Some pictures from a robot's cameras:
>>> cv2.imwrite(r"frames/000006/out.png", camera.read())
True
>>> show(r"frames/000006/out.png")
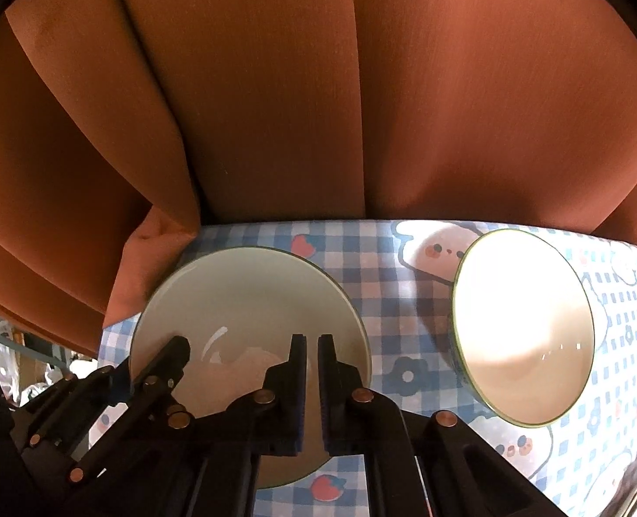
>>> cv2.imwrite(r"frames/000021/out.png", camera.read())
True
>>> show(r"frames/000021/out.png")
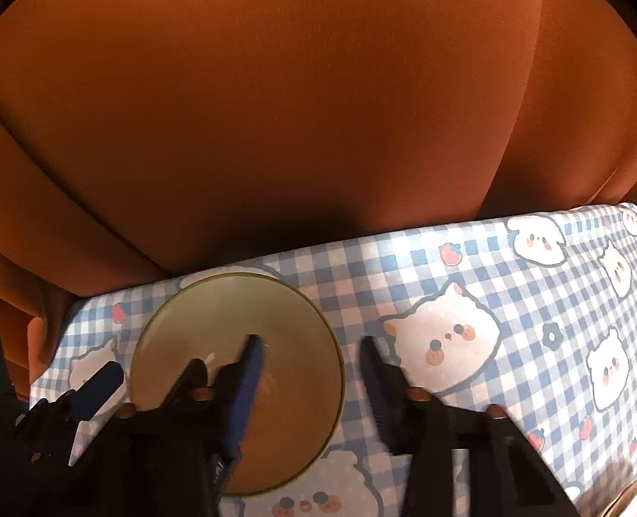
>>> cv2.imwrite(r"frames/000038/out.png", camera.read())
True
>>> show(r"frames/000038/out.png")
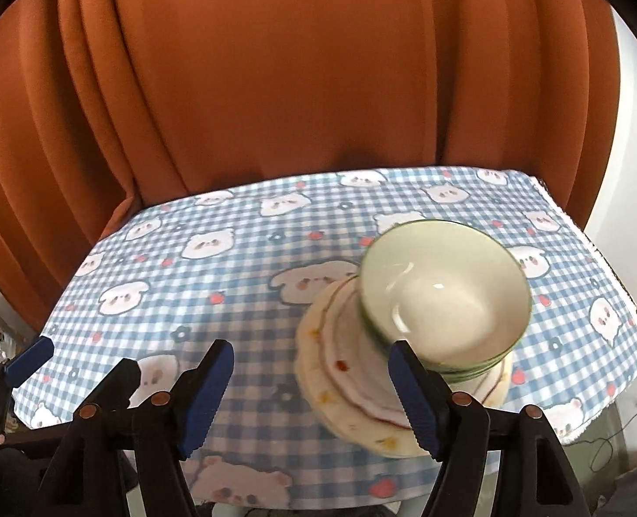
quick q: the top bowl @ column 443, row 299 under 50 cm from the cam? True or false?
true

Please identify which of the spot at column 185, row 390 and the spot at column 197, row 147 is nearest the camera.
the spot at column 185, row 390

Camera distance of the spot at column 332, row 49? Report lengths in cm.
39.7 cm

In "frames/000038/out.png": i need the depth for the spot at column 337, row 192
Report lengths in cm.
54.1 cm

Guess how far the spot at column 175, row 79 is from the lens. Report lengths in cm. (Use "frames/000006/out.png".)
9.8 cm

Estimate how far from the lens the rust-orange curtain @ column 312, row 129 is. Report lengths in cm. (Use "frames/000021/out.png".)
14.7 cm

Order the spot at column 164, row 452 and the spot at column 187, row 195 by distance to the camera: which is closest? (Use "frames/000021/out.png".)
the spot at column 164, row 452

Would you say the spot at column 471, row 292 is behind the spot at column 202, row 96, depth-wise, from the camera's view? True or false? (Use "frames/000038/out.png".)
false

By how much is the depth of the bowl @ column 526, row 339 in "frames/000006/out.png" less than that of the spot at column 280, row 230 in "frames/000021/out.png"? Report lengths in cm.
7.4 cm

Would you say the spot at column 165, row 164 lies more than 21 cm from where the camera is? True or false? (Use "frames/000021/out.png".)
false

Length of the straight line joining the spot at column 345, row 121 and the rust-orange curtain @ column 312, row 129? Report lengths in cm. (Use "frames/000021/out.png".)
2.0 cm

